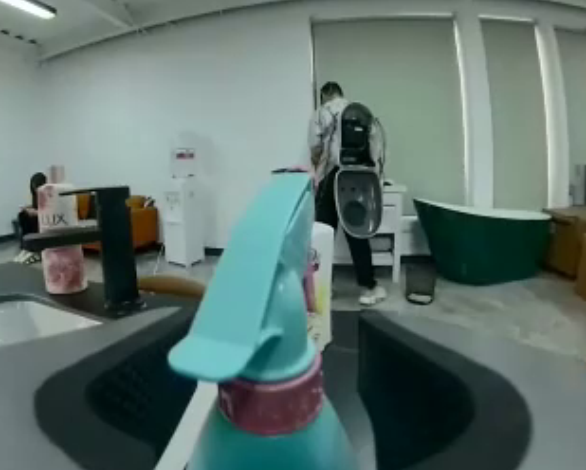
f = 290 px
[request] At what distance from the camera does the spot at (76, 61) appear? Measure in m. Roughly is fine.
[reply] It's about 2.9 meters away.
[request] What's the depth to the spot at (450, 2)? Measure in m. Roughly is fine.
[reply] The spot at (450, 2) sits about 2.1 meters away.
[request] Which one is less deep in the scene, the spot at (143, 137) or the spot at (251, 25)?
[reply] Should be the spot at (251, 25).
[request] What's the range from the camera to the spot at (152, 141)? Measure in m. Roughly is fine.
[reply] I'd say 2.9 meters.
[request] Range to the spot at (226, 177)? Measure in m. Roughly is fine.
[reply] The spot at (226, 177) sits about 2.9 meters away.
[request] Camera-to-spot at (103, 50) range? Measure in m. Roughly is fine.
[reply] About 2.8 meters from the camera.
